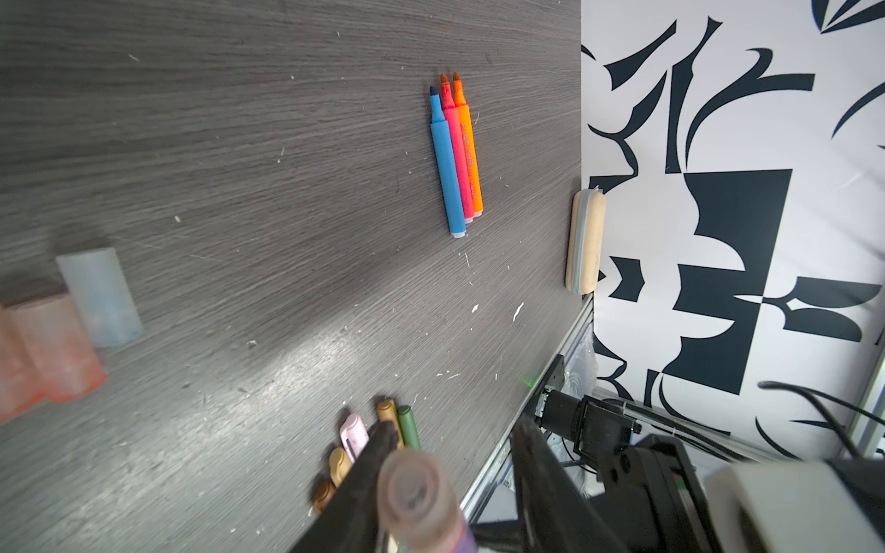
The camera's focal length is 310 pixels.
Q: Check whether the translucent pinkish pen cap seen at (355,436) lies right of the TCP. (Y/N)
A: N
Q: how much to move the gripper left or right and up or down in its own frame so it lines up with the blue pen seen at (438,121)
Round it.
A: 1 centimeter left, 7 centimeters up
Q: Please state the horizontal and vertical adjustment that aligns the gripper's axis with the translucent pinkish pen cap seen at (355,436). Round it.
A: 7 centimeters left, 12 centimeters down
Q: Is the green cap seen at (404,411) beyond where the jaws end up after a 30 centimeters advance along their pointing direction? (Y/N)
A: N
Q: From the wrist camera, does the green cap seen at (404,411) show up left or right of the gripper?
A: Left
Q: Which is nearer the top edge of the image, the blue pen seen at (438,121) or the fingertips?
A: The blue pen seen at (438,121)
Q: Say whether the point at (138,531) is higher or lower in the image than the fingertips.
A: Lower
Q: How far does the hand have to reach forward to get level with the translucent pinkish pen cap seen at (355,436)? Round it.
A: Approx. 9 centimeters
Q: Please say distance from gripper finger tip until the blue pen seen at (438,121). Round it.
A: Approx. 23 centimeters
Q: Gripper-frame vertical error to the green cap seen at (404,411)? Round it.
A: 13 centimeters down
